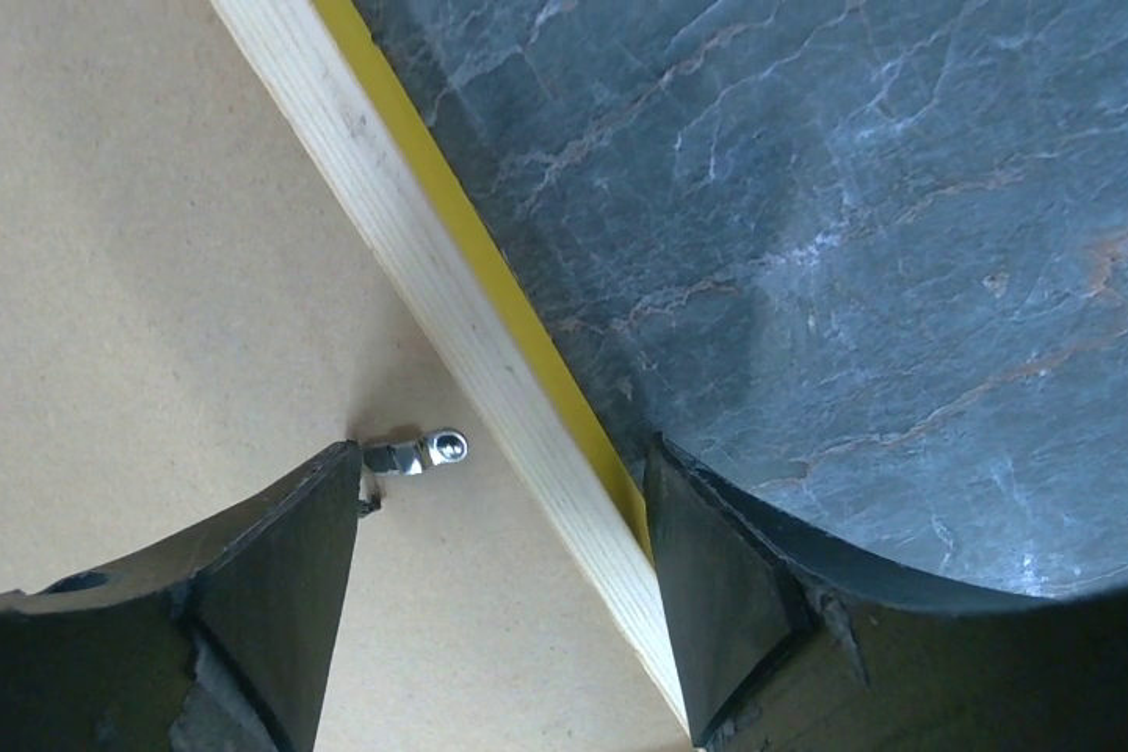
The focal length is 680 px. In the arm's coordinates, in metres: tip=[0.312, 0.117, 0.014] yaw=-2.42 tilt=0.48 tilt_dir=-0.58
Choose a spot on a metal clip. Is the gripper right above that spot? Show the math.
Metal clip: at (408, 458)
Spot straight below the gripper: (501, 454)
Gap right in the picture ≈ -0.021 m
Gap up in the picture ≈ -0.001 m
Picture right, in the arm's axes = (cos(yaw), sin(yaw)) = (cos(-2.42), sin(-2.42)) = (-0.751, -0.661)
Picture up, in the arm's axes = (-sin(yaw), cos(yaw)) = (0.661, -0.751)
Move = gap right * picture right + gap up * picture up = -0.021 * (-0.751, -0.661) + (-0.001) * (0.661, -0.751) = (0.015, 0.015) m
New position = tip + move = (0.312, 0.117) + (0.015, 0.015) = (0.327, 0.132) m
Distance to move = sqrt(0.015^2 + 0.015^2) = 0.021 m
Lined up (within 0.02 m)? 0.021 >= 0.02, so no
